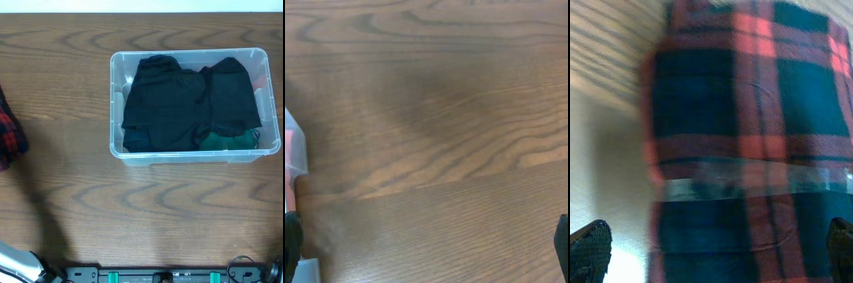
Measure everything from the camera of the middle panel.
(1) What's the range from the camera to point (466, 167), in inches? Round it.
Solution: It's 14 inches away.
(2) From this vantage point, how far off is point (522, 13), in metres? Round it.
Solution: The camera is 0.44 metres from point (522, 13).
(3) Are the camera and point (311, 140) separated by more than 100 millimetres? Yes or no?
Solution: Yes
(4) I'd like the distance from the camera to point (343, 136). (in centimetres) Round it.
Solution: Roughly 35 centimetres.
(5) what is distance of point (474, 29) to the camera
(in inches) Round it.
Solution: It's roughly 17 inches from the lens.
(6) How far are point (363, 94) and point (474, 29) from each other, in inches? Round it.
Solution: Close to 9 inches.
